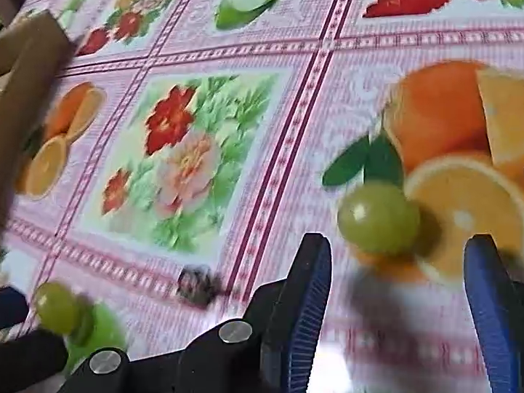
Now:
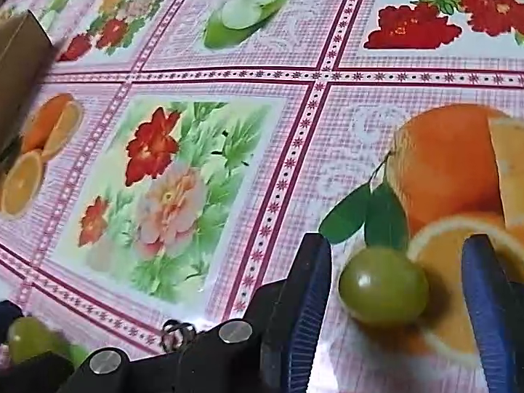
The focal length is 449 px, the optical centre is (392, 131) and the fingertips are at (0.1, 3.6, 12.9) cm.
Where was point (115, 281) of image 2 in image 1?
[136, 241]
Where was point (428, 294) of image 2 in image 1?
[420, 224]
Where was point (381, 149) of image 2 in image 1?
[378, 103]
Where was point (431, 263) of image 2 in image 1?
[425, 202]
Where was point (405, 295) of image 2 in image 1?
[398, 224]
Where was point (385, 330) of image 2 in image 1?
[382, 260]
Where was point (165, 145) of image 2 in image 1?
[182, 117]
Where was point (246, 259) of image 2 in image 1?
[257, 208]
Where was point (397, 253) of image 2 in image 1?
[393, 188]
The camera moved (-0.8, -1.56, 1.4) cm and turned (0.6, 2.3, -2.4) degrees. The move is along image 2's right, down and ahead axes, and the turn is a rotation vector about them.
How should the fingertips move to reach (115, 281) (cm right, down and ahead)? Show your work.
In image 1: (136, 241)
Lens distortion: too large to triangulate
Estimated depth ≈ 14.6 cm
Right of the camera ≈ -11.0 cm
Down from the camera ≈ 5.9 cm
Offset = (right, down, depth) - fingertips = (-11.0, 5.9, 14.6) - (0.1, 3.6, 12.9) = (-11.1, 2.3, 1.7) cm
Would the fingertips close on that exact spot? no
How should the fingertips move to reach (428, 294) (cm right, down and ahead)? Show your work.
In image 1: (420, 224)
Lens distortion: too large to triangulate
Estimated depth ≈ 11.8 cm
Right of the camera ≈ 1.0 cm
Down from the camera ≈ 4.5 cm
Offset = (right, down, depth) - fingertips = (1.0, 4.5, 11.8) - (0.1, 3.6, 12.9) = (0.9, 0.9, -1.1) cm
Would the fingertips close on that exact spot? yes
